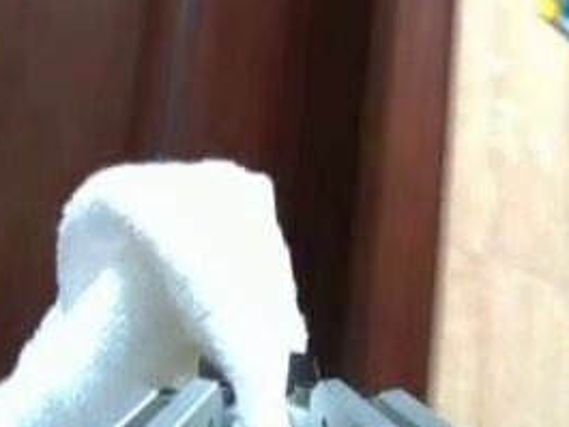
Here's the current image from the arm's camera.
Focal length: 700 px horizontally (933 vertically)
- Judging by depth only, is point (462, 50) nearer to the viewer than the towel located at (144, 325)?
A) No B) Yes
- A)
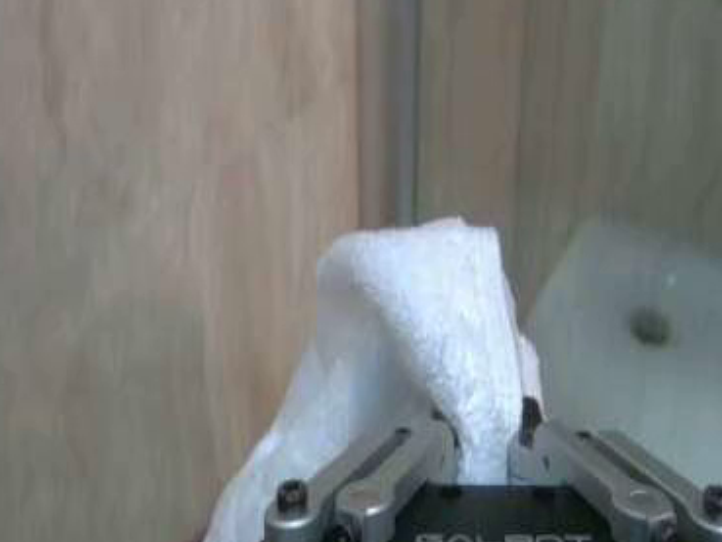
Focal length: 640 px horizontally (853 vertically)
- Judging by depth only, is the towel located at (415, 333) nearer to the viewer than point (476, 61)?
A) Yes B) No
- A)
